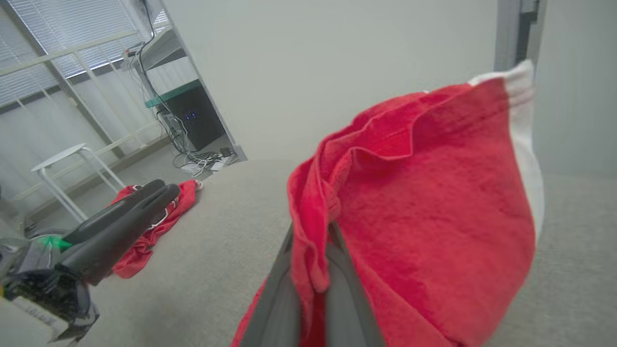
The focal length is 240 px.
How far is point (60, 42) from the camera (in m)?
2.081
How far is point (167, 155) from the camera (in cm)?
239.1
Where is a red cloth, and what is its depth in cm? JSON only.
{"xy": [133, 260], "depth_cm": 33.6}
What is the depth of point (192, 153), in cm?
205.6
